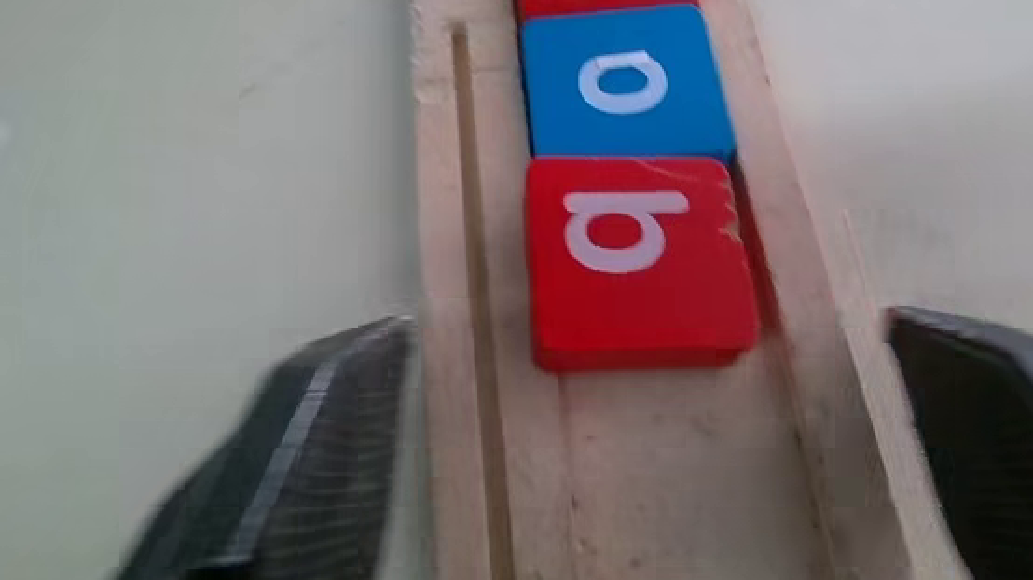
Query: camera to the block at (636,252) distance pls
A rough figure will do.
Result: I'd estimate 10 cm.
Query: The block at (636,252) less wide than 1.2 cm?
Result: No
